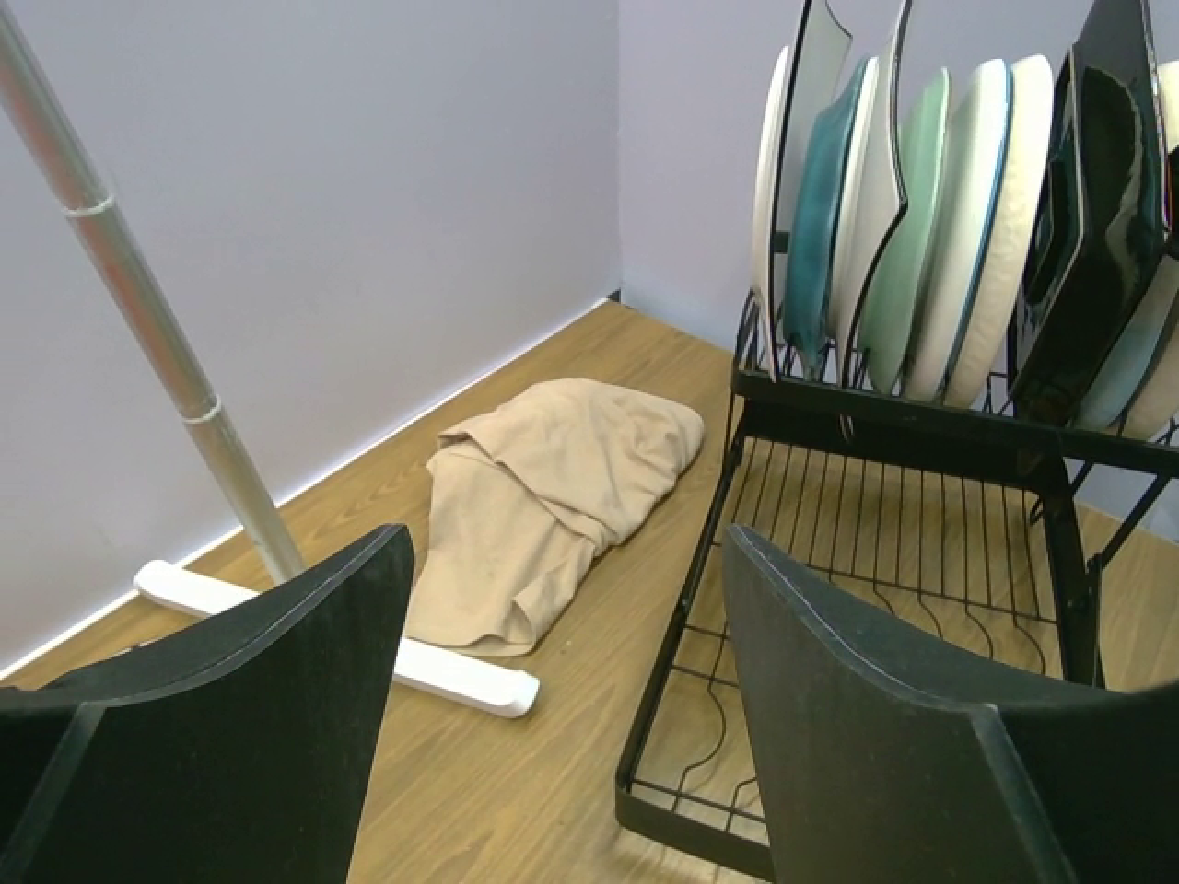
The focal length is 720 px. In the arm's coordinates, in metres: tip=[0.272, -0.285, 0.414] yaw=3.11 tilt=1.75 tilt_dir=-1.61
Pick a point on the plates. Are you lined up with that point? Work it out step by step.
Plates: pixel (922, 221)
Spot straight below the gripper: below the image
Error right in the image: about 0.170 m
Error up in the image: about 0.247 m
Image right, in the arm's axes = (cos(yaw), sin(yaw)) = (cos(3.11), sin(3.11)) = (-1.000, 0.032)
Image up, in the arm's axes = (-sin(yaw), cos(yaw)) = (-0.032, -1.000)
Move = error right * image right + error up * image up = 0.170 * (-1.000, 0.032) + 0.247 * (-0.032, -1.000) = (-0.178, -0.242) m
Goal = tip + move = (0.272, -0.285) + (-0.178, -0.242) = (0.094, -0.527) m
Length of the move = sqrt((-0.178)^2 + (-0.242)^2) = 0.300 m
Lined up (within 0.02 m)? 0.300 >= 0.02, so no
